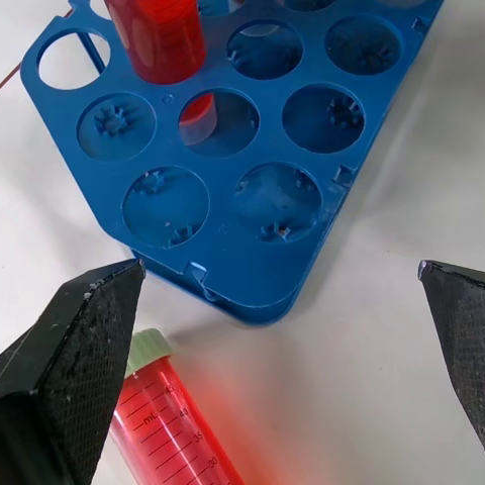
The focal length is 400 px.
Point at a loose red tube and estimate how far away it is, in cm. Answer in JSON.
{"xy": [169, 420], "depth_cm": 12.5}
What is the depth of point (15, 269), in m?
0.166
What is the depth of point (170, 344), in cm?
15.4
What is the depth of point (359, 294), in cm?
15.7
